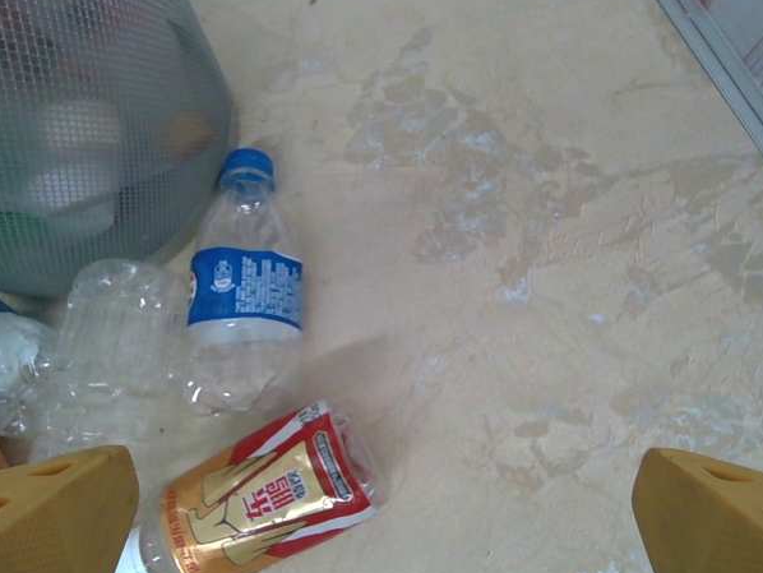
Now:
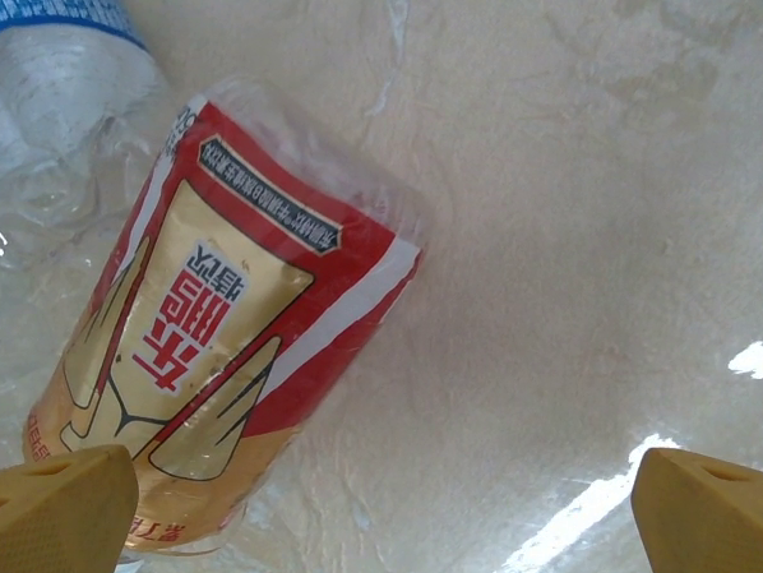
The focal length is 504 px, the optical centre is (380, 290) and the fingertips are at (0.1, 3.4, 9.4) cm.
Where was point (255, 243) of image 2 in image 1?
[318, 482]
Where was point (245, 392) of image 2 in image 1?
[278, 536]
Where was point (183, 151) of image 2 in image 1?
[308, 427]
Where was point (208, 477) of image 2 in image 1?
[238, 564]
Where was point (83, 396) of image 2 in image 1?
[209, 499]
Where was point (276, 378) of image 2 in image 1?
[292, 536]
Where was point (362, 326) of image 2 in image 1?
[337, 531]
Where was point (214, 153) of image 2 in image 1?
[321, 439]
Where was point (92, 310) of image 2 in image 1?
[230, 461]
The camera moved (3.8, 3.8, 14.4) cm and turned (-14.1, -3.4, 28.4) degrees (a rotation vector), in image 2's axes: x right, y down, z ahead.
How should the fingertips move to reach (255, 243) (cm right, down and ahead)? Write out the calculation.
Match in image 1: (318, 482)
Lens distortion: small
With the camera's turn undone = (318, 482) rotated by (14.1, 3.4, -28.4) degrees = (413, 353)
Shift in x = 413 - 255 = 158 px
Pixels from centre = 413 - 380 = 33 px
Depth = (focal length * move right - pixels from centre * move ahead) / shift = (504 * 3.8 - 33 * 14.4) / 158 = (1915.2 - 475.2) / 158 = 1440 / 158 = 9.1 cm
Right of the camera = (x - centre x) * depth / focal length = (255 - 380) * 9.1 / 504 = -2.3 cm
Down from the camera = (y - centre y) * depth / focal length = (243 - 290) * 9.1 / 504 = -0.8 cm
Offset = (right, down, depth) - fingertips = (-2.3, -0.8, 9.1) - (0.1, 3.4, 9.4) = (-2.4, -4.2, -0.3) cm
Between the fingers? no
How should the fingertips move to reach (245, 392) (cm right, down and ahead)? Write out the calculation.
Match in image 1: (278, 536)
Lens distortion: small
With the camera's turn undone = (278, 536) rotated by (14.1, 3.4, -28.4) degrees = (404, 410)
Shift in x = 404 - 245 = 159 px
Pixels from centre = 404 - 380 = 24 px
Depth = (focal length * move right - pixels from centre * move ahead) / shift = (504 * 3.8 - 24 * 14.4) / 159 = (1915.2 - 345.6) / 159 = 1569.6 / 159 = 9.9 cm
Right of the camera = (x - centre x) * depth / focal length = (245 - 380) * 9.9 / 504 = -2.7 cm
Down from the camera = (y - centre y) * depth / focal length = (392 - 290) * 9.9 / 504 = 2.0 cm
Offset = (right, down, depth) - fingertips = (-2.7, 2.0, 9.9) - (0.1, 3.4, 9.4) = (-2.8, -1.4, 0.5) cm
Between the fingers? maybe
